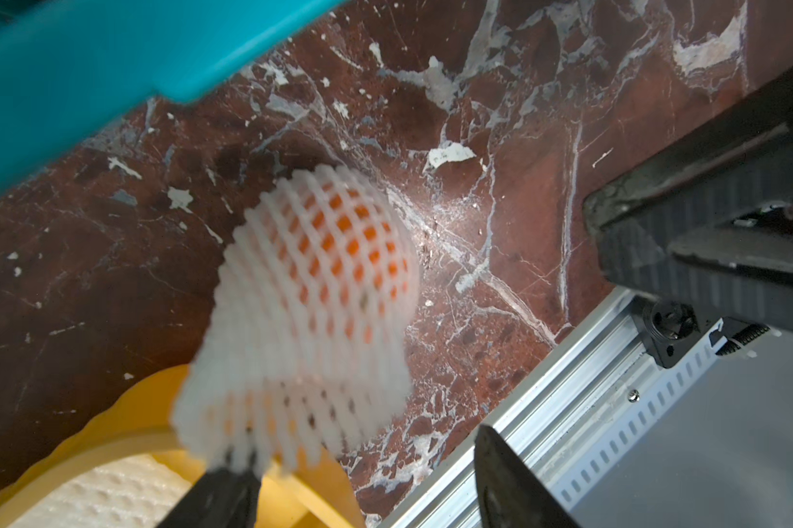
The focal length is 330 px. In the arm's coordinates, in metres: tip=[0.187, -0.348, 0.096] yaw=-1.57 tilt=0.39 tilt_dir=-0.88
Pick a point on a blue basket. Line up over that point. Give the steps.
Blue basket: at (12, 88)
Where the gripper would land: (319, 326)
Gap right in the image: about -0.053 m
Gap up in the image: about 0.082 m
Image right, in the arm's axes = (cos(yaw), sin(yaw)) = (cos(-1.57), sin(-1.57)) = (0.001, -1.000)
Image up, in the arm's axes = (-sin(yaw), cos(yaw)) = (1.000, 0.001)
Move = gap right * image right + gap up * image up = -0.053 * (0.001, -1.000) + 0.082 * (1.000, 0.001) = (0.082, 0.053) m
New position = tip + move = (0.187, -0.348) + (0.082, 0.053) = (0.269, -0.295) m
Length of the move = sqrt(0.082^2 + 0.053^2) = 0.098 m
Lined up before moving (within 0.02 m)? 0.098 >= 0.02, so no
